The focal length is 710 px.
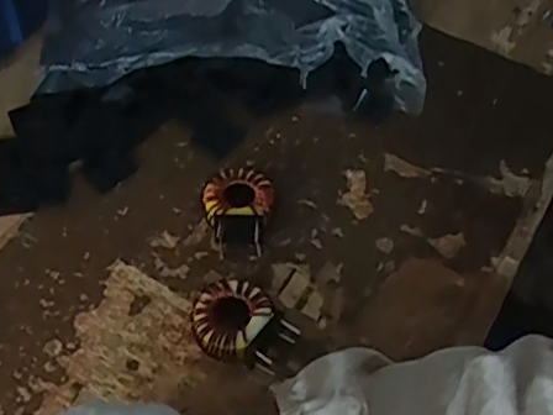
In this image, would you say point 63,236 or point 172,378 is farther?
point 63,236

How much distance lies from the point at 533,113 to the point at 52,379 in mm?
393

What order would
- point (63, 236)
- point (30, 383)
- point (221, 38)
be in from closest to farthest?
point (30, 383), point (63, 236), point (221, 38)

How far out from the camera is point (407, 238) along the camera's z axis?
492 mm

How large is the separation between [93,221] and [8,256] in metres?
0.061

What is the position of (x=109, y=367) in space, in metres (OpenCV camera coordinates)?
(-0.102, 0.098, 0.432)

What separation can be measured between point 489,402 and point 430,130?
242mm

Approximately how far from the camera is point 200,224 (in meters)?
0.488

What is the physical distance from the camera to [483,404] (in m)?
0.370

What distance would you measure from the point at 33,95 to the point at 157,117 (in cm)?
9.8

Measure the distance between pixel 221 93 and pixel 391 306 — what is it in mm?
203

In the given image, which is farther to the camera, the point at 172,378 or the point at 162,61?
the point at 162,61

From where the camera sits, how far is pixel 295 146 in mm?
530

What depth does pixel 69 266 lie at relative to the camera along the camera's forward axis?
18.48 inches

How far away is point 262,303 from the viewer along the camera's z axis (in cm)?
43.7

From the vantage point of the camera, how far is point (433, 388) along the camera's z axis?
38.9 centimetres

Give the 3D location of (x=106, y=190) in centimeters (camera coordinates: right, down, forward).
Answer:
(-12.0, -1.2, 50.2)

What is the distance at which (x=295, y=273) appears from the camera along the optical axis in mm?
473

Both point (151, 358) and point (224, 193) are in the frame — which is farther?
point (224, 193)

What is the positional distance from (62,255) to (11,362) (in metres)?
0.079

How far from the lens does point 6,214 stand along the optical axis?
1.604ft

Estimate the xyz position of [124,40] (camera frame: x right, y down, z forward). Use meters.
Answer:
(-0.116, -0.128, 0.540)

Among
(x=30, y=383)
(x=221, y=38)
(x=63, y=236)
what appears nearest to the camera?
(x=30, y=383)
